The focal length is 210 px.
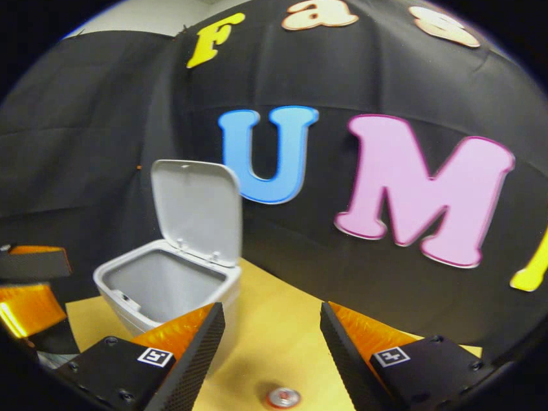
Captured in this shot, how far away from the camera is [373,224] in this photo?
419 millimetres

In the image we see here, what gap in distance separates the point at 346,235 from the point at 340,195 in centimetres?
11.2

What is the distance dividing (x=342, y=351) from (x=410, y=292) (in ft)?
1.50

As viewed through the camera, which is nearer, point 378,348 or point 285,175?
point 378,348

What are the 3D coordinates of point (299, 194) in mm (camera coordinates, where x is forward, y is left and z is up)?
(527, -66, 32)

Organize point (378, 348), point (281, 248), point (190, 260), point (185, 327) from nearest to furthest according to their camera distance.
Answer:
1. point (378, 348)
2. point (185, 327)
3. point (190, 260)
4. point (281, 248)

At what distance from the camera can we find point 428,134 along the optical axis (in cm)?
28.8

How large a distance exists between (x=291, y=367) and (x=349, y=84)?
28.84 inches

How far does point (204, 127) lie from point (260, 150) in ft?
0.94

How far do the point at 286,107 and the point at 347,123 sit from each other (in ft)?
0.54

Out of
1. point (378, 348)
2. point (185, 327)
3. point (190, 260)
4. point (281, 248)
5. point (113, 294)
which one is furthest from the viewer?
point (281, 248)

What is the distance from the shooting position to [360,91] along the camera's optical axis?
34.5cm

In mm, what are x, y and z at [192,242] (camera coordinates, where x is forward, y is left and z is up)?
(335, 142, -72)

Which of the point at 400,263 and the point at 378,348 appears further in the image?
the point at 400,263

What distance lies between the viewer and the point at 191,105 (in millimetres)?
694

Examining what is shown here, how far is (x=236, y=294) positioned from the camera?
281 millimetres

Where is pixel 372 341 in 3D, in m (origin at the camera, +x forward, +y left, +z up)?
(0.078, -0.053, -0.080)

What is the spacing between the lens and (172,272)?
381 mm

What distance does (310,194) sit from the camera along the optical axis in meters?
0.51

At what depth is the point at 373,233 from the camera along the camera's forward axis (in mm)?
424

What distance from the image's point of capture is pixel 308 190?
507 mm

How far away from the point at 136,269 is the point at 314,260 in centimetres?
45.8

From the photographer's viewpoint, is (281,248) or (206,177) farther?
(281,248)
